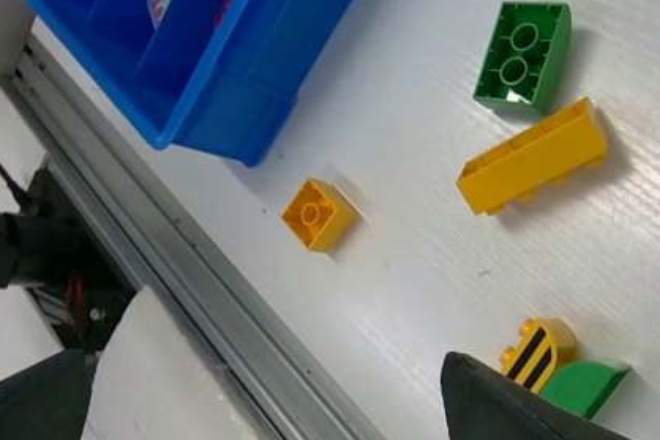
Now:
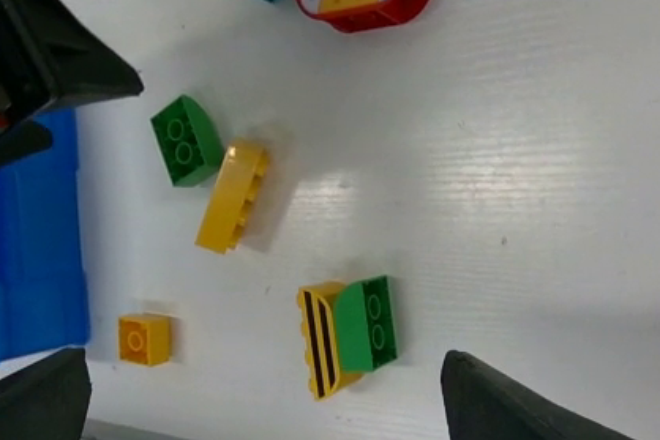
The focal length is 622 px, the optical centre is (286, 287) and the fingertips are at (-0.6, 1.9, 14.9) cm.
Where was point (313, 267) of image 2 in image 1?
[553, 292]
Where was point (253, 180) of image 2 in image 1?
[574, 168]
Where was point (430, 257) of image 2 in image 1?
out of view
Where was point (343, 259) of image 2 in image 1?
[594, 310]
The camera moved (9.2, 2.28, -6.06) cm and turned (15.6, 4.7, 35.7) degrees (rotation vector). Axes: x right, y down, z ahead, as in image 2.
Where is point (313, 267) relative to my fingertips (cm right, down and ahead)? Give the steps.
In image 1: (553, 292)
Lens distortion: small
Without the rotation = (553, 292) rotated by (-15.6, -4.7, -35.7) degrees = (503, 311)
Parallax in x = 503 - 313 = 190 px
Pixels from centre = 503 - 286 = 217 px
Depth = (focal length * move right - pixels from centre * move ahead) / parallax = (622 * 9.2 - 217 * (-6.06)) / 190 = (5722.4 - (-1315.02)) / 190 = 7037.42 / 190 = 37.0 cm
Right of the camera = (x - centre x) * depth / focal length = (313 - 286) * 37.0 / 622 = 1.6 cm
Down from the camera = (y - centre y) * depth / focal length = (267 - 287) * 37.0 / 622 = -1.2 cm
Offset = (right, down, depth) - fingertips = (1.6, -1.2, 37.0) - (-0.6, 1.9, 14.9) = (2.2, -3.1, 22.1) cm
Is that point where the fingertips would close? no
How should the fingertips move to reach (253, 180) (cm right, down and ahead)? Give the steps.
In image 1: (574, 168)
Lens distortion: small
Without the rotation = (574, 168) rotated by (-15.6, -4.7, -35.7) degrees = (441, 210)
Parallax in x = 441 - 253 = 188 px
Pixels from centre = 441 - 286 = 155 px
Depth = (focal length * move right - pixels from centre * move ahead) / parallax = (622 * 9.2 - 155 * (-6.06)) / 188 = (5722.4 - (-939.3)) / 188 = 6661.7 / 188 = 35.4 cm
Right of the camera = (x - centre x) * depth / focal length = (253 - 286) * 35.4 / 622 = -1.9 cm
Down from the camera = (y - centre y) * depth / focal length = (180 - 287) * 35.4 / 622 = -6.1 cm
Offset = (right, down, depth) - fingertips = (-1.9, -6.1, 35.4) - (-0.6, 1.9, 14.9) = (-1.3, -8.0, 20.5) cm
Is that point where the fingertips would close? no
